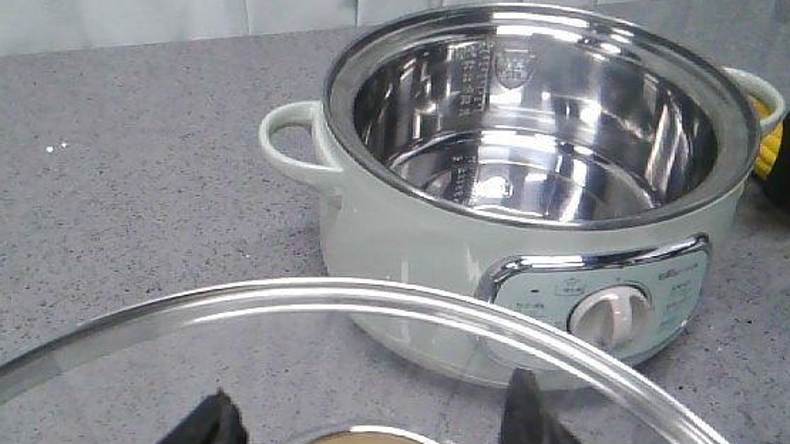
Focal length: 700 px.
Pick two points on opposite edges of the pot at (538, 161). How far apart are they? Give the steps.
Real size ≈ 21.7 cm
Edges: (320, 101), (731, 223)
Apparent size = sqrt((731 - 320)^2 + (223 - 101)^2) = 429 px
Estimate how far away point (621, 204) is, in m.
0.46
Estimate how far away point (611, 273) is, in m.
0.32
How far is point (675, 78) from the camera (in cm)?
42.2
